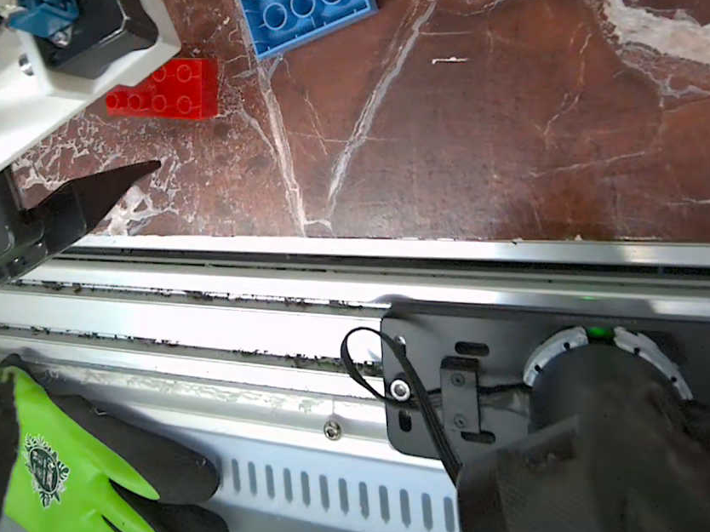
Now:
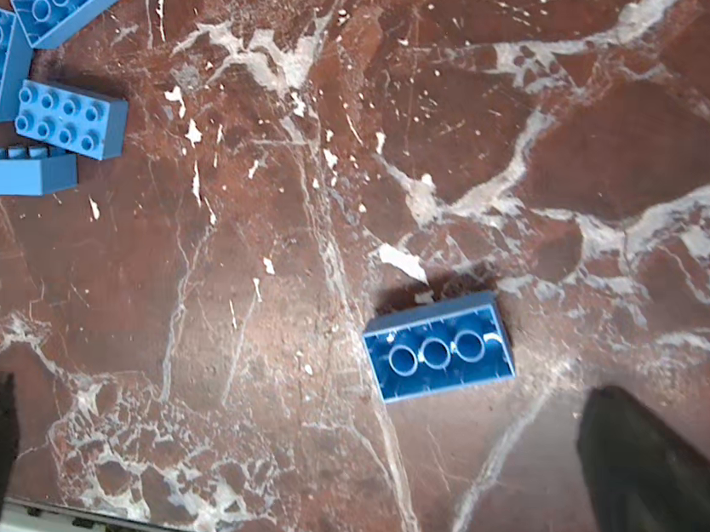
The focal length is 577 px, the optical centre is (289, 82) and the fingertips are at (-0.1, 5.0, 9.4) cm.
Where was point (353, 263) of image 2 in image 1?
out of view
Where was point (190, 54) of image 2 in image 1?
out of view
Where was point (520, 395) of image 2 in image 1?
[387, 52]
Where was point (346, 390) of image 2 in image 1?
[236, 77]
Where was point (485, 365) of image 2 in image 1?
[347, 7]
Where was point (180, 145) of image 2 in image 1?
out of view
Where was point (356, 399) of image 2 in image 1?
[245, 83]
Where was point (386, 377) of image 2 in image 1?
[261, 34]
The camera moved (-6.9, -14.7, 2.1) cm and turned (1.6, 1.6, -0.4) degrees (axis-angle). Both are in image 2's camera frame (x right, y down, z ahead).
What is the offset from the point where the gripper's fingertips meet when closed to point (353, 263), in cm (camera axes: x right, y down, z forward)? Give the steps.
In image 1: out of view, so can't triangulate
Depth ≈ 30.4 cm
Right of the camera ≈ 3.4 cm
Down from the camera ≈ 8.9 cm
Offset = (right, down, depth) - fingertips = (3.4, 8.9, 30.4) - (-0.1, 5.0, 9.4) = (3.5, 3.9, 21.0) cm
Between the fingers? no
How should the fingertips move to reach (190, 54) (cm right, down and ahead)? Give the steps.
In image 1: out of view, so can't triangulate
Depth ≈ 33.4 cm
Right of the camera = (x - centre x) · depth / focal length = (190 - 289) · 33.4 / 577 = -5.7 cm
Down from the camera = (y - centre y) · depth / focal length = (54 - 82) · 33.4 / 577 = -1.6 cm
Offset = (right, down, depth) - fingertips = (-5.7, -1.6, 33.4) - (-0.1, 5.0, 9.4) = (-5.6, -6.6, 24.0) cm
Between the fingers? no
